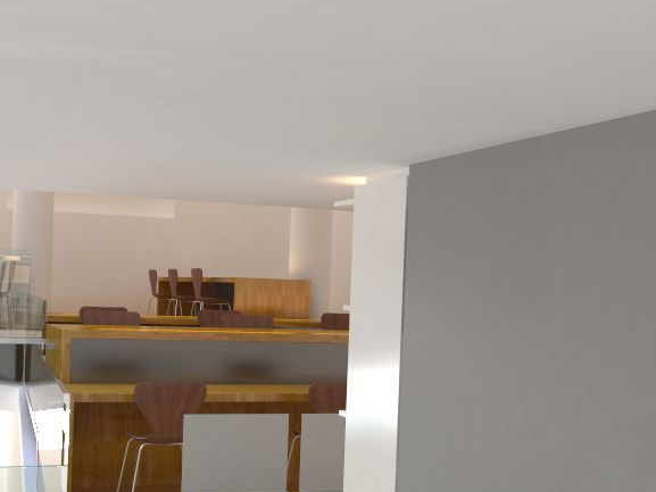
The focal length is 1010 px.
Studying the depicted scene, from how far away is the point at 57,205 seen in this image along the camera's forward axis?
41.4 ft

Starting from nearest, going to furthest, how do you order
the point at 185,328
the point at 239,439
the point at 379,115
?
the point at 379,115 → the point at 239,439 → the point at 185,328

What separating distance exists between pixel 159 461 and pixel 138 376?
53 centimetres

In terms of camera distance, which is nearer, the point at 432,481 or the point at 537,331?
the point at 537,331

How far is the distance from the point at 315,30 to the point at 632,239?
853 millimetres

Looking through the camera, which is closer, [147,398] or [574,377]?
[574,377]

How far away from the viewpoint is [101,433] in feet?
19.0

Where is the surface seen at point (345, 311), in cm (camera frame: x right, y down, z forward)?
(22, 87, 1334)

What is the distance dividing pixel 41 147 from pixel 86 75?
3.22 ft

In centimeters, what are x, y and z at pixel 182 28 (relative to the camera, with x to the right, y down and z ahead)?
(-20, -30, 139)

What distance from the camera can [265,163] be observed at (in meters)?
2.84

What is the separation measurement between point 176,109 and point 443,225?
856 mm

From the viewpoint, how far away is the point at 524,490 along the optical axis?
2206 mm

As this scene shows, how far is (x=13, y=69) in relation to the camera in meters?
1.68

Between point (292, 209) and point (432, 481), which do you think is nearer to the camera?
point (432, 481)

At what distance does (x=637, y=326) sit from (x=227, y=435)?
2511 mm

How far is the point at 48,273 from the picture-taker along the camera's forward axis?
10562 mm

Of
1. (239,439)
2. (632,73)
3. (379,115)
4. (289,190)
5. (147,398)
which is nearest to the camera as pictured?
(632,73)

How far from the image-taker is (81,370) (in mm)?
5790

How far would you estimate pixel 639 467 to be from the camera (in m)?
1.88

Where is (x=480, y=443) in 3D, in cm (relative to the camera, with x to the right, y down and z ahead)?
(36, 47, 238)

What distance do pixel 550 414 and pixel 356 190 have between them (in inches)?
46.0

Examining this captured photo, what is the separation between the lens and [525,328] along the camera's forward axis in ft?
7.34
